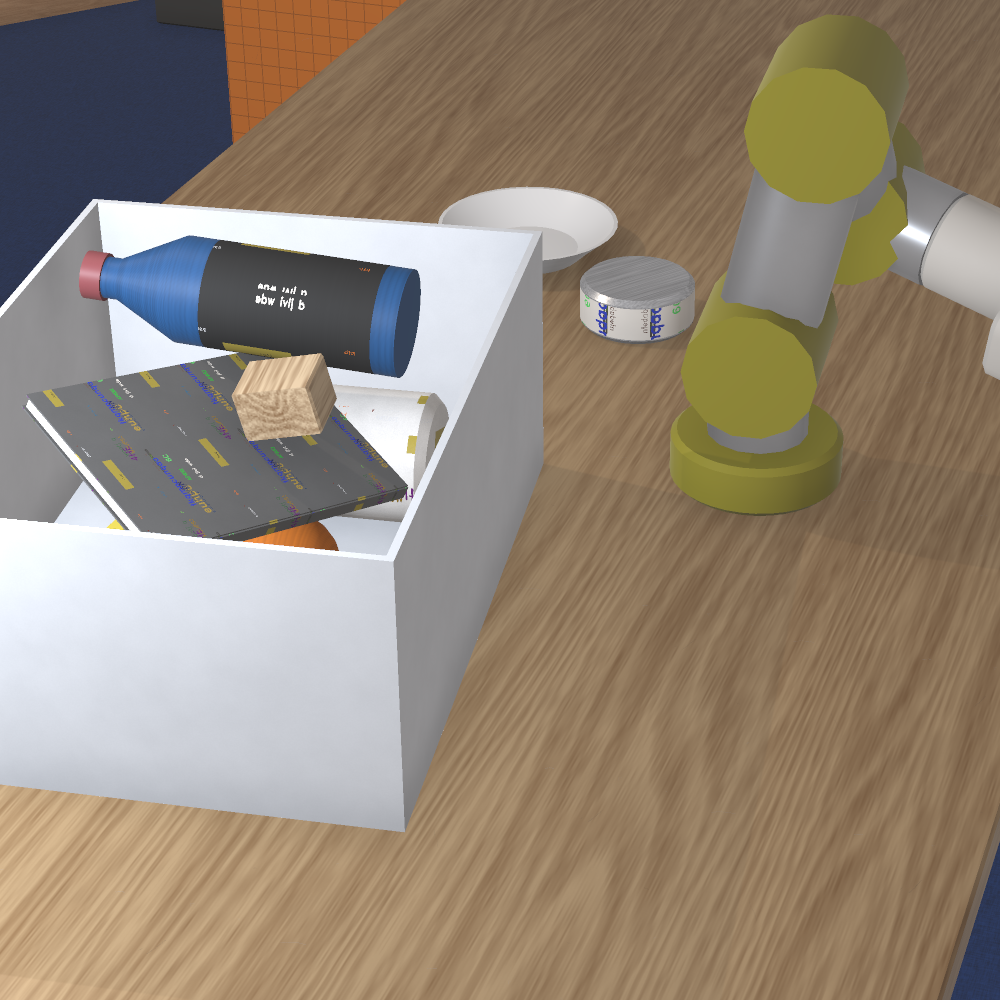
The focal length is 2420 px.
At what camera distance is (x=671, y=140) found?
210.8 cm

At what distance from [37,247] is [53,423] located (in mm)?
2067

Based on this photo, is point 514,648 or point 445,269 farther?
point 445,269

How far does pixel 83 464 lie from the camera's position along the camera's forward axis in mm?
1358

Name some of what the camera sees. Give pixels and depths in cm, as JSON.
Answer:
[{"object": "book", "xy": [204, 456], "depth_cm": 140.3}, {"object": "can", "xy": [637, 299], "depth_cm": 175.9}]

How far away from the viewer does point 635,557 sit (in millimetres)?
1523

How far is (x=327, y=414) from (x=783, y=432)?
1.024 feet

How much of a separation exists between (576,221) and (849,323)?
10.17 inches

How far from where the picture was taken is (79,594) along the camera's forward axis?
4.110ft

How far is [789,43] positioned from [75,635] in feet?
1.855

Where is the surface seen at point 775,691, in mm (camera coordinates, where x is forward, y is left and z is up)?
(1396, -159, -110)

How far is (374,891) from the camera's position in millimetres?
1248

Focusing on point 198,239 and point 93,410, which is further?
point 198,239

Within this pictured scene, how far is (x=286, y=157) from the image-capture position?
2.087 m

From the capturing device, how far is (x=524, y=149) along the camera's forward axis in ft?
6.873

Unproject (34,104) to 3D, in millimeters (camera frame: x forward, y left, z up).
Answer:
(3839, 737, 626)

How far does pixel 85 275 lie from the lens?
149.8 centimetres

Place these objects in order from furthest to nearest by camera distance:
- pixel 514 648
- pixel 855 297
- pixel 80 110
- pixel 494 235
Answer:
pixel 80 110, pixel 855 297, pixel 494 235, pixel 514 648
